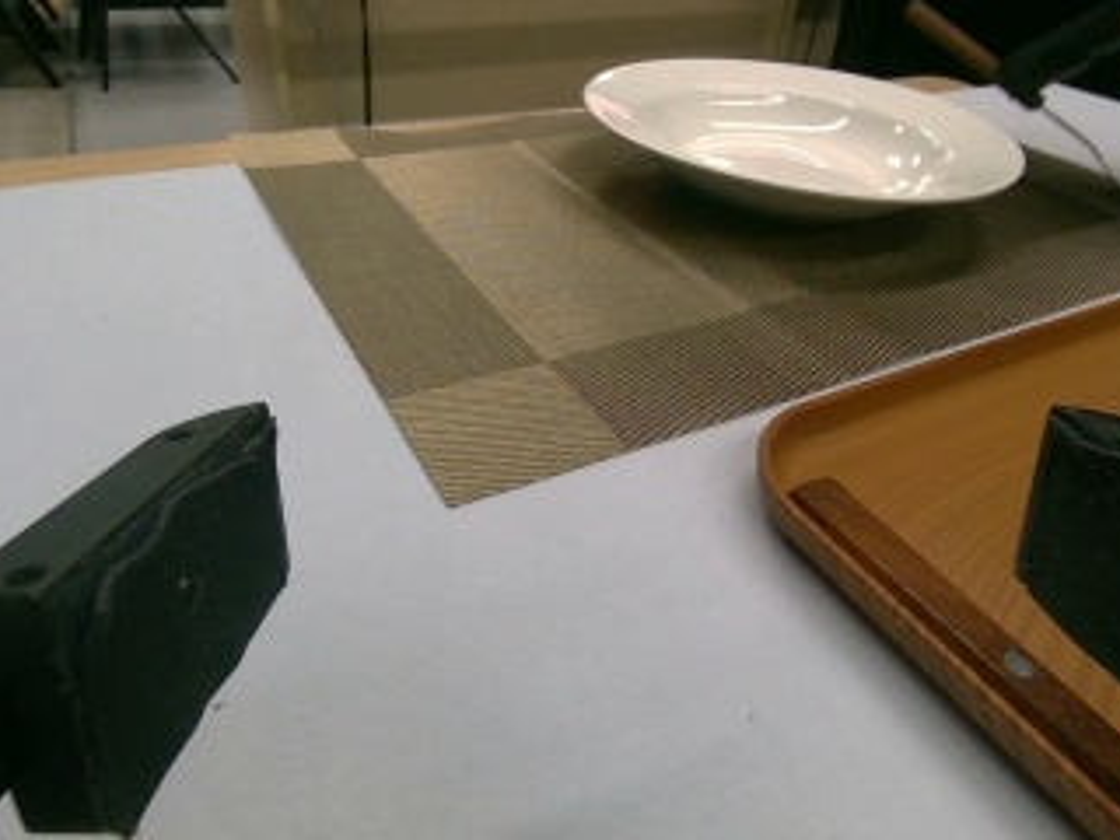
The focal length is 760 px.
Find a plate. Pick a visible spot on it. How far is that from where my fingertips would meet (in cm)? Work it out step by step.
Where the fingertips would meet: pixel (635, 470), depth ~ 11.4 cm
Plate: pixel (799, 131), depth ~ 43.6 cm
Ahead = object depth - fingertip depth = 43.6 - 11.4 = 32.2 cm
Right of the fingertips ~ 12.2 cm
Down from the fingertips ~ -17.4 cm
Total distance = sqrt(ahead**2 + right**2 + down**2) = sqrt(32.2**2 + 12.2**2 + (-17.4)**2) = 38.6 cm
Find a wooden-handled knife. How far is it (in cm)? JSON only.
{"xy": [988, 652], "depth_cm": 15.5}
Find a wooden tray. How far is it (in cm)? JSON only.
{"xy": [1058, 369], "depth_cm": 26.6}
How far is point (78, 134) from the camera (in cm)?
227.8
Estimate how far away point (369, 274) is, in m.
0.292
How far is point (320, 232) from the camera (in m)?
0.317
